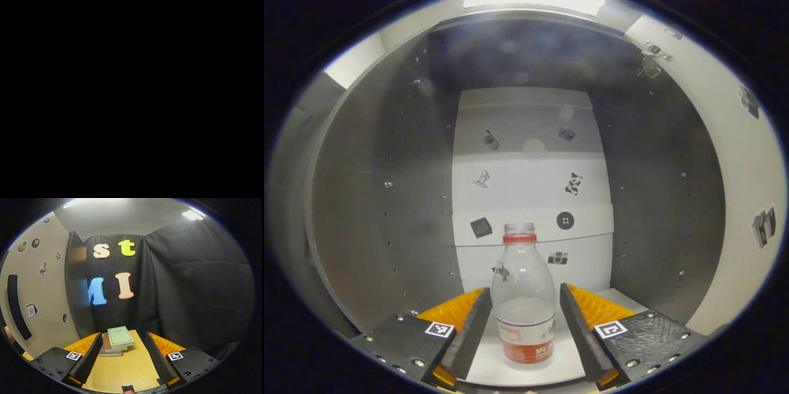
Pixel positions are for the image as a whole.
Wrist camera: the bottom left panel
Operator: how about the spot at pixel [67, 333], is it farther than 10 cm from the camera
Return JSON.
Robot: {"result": true}
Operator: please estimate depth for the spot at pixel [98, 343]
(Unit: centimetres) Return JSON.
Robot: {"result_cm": 11.5}
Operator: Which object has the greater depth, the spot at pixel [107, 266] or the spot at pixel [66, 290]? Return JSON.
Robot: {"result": "spot at pixel [107, 266]"}
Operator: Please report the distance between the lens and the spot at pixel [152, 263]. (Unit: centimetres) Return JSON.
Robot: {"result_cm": 85.1}
